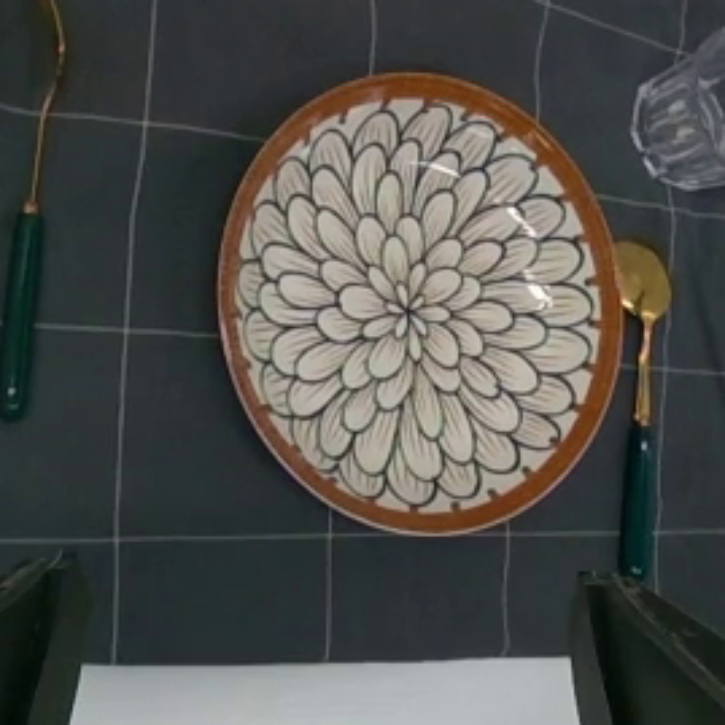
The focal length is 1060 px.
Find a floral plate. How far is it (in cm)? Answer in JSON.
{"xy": [421, 303], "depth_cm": 50.4}
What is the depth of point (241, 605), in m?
0.472
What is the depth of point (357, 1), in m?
0.483
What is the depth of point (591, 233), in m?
0.516
